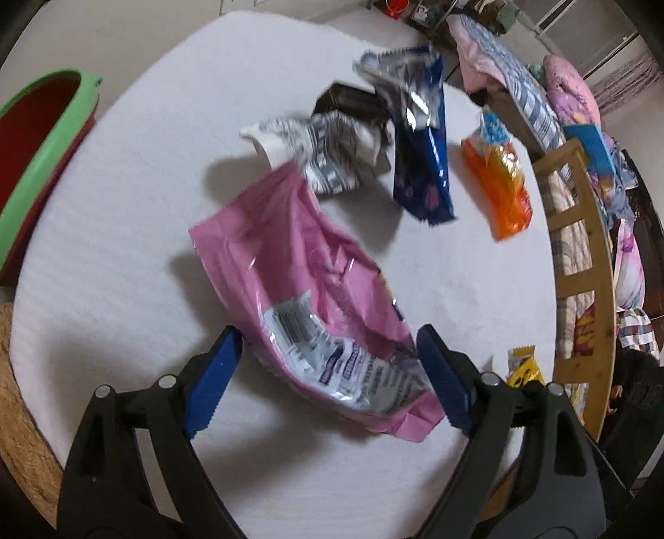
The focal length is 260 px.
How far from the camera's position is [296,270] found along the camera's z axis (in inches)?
3.86

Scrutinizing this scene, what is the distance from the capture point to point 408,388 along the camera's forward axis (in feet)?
0.34

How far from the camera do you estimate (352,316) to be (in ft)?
0.35

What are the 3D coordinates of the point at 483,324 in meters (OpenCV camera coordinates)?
(0.128, 0.053, 0.181)

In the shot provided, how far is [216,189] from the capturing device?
0.14 m

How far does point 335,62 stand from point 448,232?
21.2 cm

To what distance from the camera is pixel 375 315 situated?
110mm

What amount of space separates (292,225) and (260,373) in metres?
0.08

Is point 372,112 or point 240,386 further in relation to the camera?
point 372,112

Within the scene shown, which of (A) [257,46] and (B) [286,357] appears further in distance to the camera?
(A) [257,46]

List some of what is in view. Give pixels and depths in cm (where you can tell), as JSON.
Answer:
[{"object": "green-rimmed bin", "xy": [46, 141]}, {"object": "blue packet", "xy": [423, 166], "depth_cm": 13.4}]

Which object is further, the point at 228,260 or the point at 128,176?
the point at 128,176

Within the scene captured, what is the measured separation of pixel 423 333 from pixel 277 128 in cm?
12.2

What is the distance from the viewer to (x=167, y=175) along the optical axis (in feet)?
0.43

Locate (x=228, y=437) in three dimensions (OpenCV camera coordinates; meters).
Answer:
(-0.055, 0.095, 0.105)

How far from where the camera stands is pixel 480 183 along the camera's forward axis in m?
0.23

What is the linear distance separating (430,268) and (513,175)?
137 millimetres

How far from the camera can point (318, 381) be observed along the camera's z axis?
9.5cm
